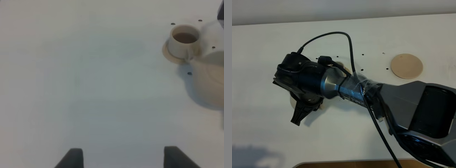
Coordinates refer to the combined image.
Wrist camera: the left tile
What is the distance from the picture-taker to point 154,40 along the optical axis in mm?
461

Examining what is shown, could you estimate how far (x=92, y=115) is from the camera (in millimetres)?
368

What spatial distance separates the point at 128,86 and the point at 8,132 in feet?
0.74

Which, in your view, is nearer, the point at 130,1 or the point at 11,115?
the point at 11,115

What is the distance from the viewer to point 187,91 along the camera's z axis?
1.279ft

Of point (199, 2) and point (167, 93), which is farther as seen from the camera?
point (199, 2)

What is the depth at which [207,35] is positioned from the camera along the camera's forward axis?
17.65 inches

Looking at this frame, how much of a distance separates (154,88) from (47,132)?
0.21m

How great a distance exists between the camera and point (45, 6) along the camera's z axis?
56.2 centimetres

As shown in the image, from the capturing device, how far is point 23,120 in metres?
0.37

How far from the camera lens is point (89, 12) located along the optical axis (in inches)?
21.05

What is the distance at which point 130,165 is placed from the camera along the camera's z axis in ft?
1.04

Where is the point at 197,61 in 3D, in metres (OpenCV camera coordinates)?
(0.166, -0.043, 0.400)

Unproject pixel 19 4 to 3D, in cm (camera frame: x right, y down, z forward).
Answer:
(-25.4, -21.9, 57.5)

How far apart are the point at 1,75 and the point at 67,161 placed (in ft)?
1.32

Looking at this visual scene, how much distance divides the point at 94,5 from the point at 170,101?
1.102ft

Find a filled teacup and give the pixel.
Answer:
(183,40)
